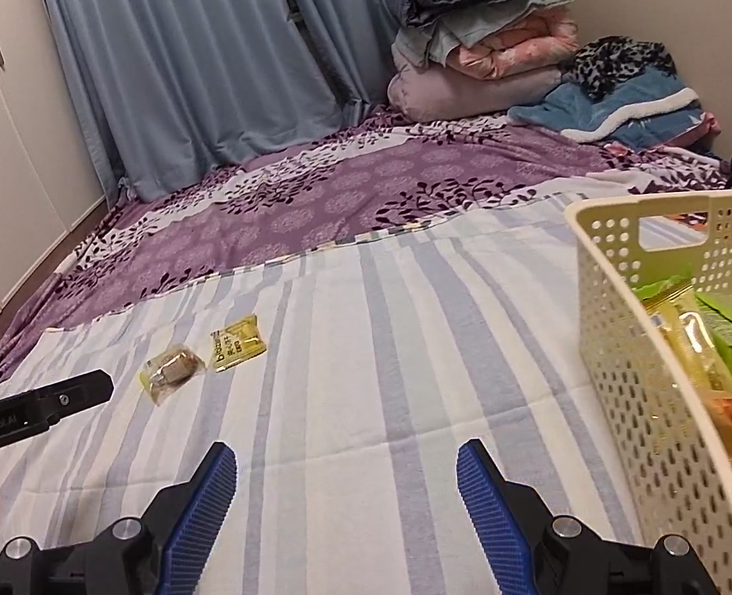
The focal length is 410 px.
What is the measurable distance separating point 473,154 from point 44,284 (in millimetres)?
1247

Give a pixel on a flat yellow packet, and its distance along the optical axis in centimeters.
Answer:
(238, 343), 37.5 centimeters

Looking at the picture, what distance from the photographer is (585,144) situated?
873 mm

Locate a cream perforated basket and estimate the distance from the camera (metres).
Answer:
(651, 369), 0.141 metres

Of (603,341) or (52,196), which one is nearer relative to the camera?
(603,341)

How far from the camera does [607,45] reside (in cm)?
87.1

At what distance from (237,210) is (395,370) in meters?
0.817

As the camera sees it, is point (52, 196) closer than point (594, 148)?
No

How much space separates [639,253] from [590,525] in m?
0.179

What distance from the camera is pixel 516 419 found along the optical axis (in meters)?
0.235

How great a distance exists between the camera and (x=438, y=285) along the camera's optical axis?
0.392 m

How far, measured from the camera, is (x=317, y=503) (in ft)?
0.728

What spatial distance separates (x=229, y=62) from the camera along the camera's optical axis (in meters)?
1.229

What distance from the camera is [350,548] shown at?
7.58 inches

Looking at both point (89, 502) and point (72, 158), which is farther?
point (72, 158)

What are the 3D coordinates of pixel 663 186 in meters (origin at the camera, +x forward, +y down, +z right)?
(0.609, -0.233, 0.575)

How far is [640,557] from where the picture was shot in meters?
0.061

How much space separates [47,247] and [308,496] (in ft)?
4.135

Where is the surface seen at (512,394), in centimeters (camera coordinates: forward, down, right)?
(25.2, 6.2, 9.8)
